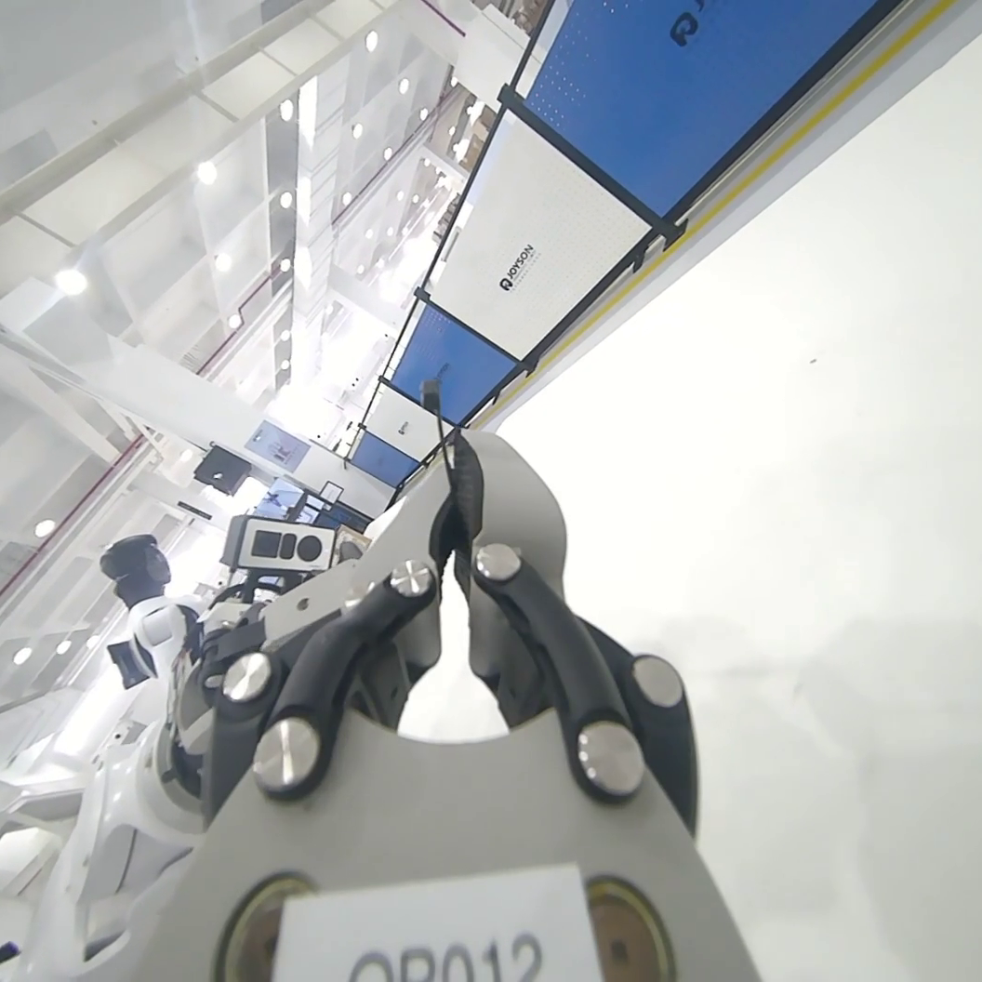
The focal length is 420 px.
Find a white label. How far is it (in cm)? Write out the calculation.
Pixel: (521, 925)
Edge pixels: (281, 923), (590, 923)
Span in the image = 590 - 281 = 309 px
Real span: about 3.2 cm
Depth = focal length * real span / span in the image = 420 * 3.2 / 309 = 4.3 cm
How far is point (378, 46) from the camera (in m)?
4.33
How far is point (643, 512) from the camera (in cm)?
29.8
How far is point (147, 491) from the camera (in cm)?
435.0
